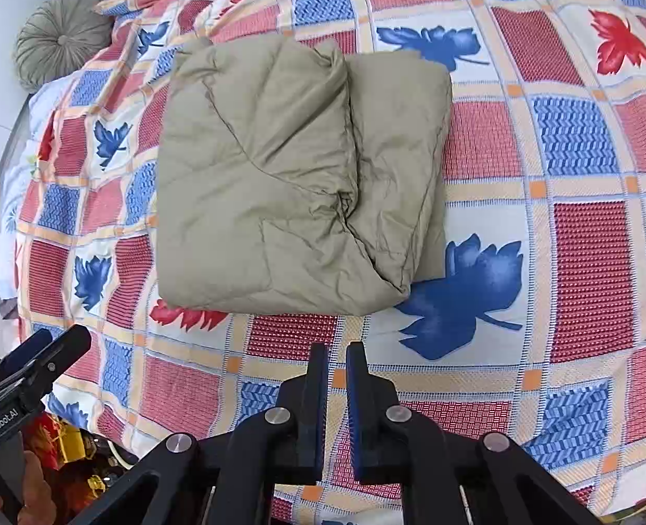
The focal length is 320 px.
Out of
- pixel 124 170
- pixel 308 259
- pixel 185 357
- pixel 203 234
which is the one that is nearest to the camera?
pixel 308 259

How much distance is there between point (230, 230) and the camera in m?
0.246

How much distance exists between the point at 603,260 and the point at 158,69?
29.61 inches

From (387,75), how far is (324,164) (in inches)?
4.01

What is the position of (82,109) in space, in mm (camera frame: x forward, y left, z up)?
(488, 525, 337)

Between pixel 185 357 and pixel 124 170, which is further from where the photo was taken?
pixel 124 170

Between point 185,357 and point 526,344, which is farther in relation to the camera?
point 185,357

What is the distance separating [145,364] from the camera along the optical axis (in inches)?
14.93

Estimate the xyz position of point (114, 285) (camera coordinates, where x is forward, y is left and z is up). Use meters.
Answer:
(0.443, 0.342, -0.035)

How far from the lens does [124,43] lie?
50.9 cm

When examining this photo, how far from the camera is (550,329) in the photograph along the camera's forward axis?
0.226m

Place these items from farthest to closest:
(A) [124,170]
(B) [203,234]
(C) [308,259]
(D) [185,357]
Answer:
(A) [124,170], (D) [185,357], (B) [203,234], (C) [308,259]

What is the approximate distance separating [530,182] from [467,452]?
287mm

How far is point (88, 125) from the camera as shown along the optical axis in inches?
19.30

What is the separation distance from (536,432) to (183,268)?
0.342 meters

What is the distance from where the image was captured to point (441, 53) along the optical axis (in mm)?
318

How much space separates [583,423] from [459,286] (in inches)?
7.13

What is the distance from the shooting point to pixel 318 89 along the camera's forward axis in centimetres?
24.0

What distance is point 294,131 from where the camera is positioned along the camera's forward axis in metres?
0.246

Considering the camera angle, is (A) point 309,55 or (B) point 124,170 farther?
(B) point 124,170

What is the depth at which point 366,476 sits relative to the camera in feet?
0.201

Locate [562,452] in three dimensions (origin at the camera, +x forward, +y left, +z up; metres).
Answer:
(0.184, -0.209, -0.166)

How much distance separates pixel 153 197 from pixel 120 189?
0.128m
